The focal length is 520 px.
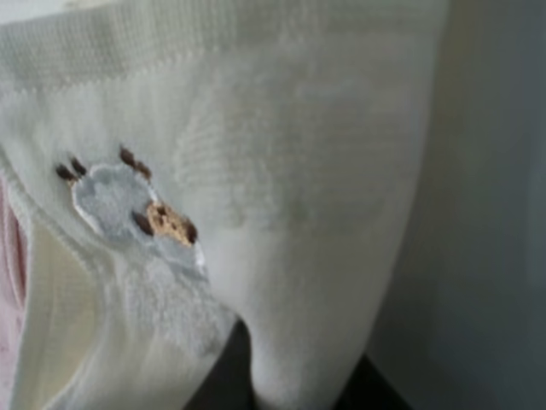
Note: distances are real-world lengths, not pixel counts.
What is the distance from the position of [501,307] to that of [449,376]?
2.1 centimetres

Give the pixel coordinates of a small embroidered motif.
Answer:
(129, 201)

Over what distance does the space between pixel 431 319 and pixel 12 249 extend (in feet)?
0.672

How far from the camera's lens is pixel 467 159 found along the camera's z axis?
9.7 centimetres

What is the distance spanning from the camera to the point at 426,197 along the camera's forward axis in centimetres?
10.4

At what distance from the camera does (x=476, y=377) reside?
0.108 metres

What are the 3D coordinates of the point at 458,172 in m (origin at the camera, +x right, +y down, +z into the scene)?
(0.034, -0.006, 0.098)

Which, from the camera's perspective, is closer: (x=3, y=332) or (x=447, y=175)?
(x=447, y=175)

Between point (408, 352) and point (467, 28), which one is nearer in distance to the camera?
point (467, 28)

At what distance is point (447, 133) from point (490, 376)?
0.049 m

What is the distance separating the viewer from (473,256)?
0.331 ft

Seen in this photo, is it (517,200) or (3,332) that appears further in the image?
(3,332)

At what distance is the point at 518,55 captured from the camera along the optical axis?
87 mm

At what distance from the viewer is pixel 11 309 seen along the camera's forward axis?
26.3 centimetres

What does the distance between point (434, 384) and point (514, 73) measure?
0.067m

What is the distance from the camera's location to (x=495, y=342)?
0.337 feet

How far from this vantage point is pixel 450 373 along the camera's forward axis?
0.111 meters

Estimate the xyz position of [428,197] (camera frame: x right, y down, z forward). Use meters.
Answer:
(0.030, -0.002, 0.103)
